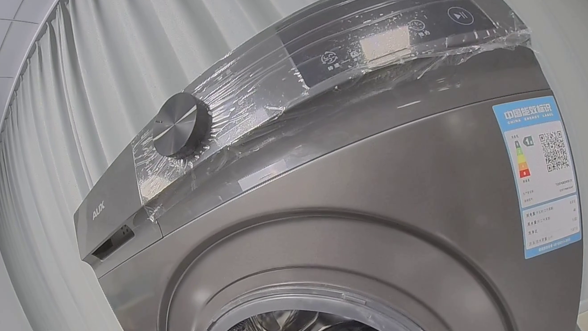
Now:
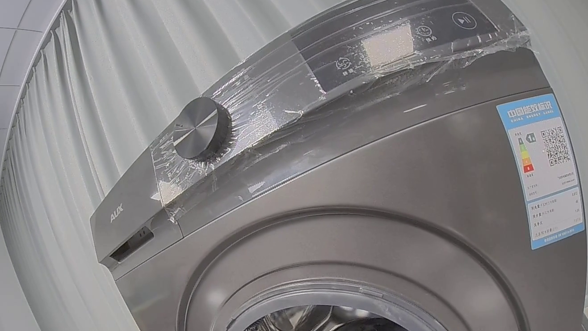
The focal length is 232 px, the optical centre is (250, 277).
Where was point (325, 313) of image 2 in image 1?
[312, 315]
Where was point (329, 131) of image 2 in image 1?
[313, 129]
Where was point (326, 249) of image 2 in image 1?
[308, 253]
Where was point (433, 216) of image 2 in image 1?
[421, 221]
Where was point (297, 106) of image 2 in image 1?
[279, 102]
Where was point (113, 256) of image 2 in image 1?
[95, 254]
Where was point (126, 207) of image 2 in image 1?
[108, 205]
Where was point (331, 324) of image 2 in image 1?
[318, 325]
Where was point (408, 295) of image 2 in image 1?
[393, 302]
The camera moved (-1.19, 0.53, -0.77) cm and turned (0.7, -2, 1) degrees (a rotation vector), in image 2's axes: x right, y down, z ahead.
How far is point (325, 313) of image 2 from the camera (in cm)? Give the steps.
In image 1: (312, 315)
Lens distortion: small
Corrected for the turn = (312, 315) rotated by (-0.7, 2, -1) degrees = (322, 317)
Shift in y = 317 − 313 = 4 px, too small to triangulate
Depth by eye ≈ 54.2 cm
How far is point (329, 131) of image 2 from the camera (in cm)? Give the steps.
In image 1: (313, 129)
Lens distortion: too large to triangulate
Depth by eye ≈ 15.5 cm
